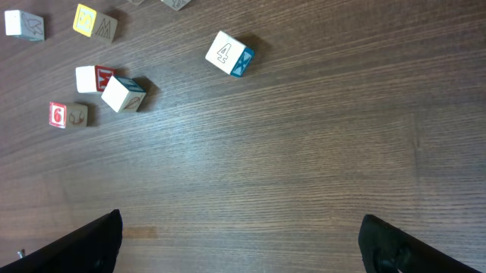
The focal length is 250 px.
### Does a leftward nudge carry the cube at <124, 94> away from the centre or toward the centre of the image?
away from the centre

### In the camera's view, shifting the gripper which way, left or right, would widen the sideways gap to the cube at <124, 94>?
right

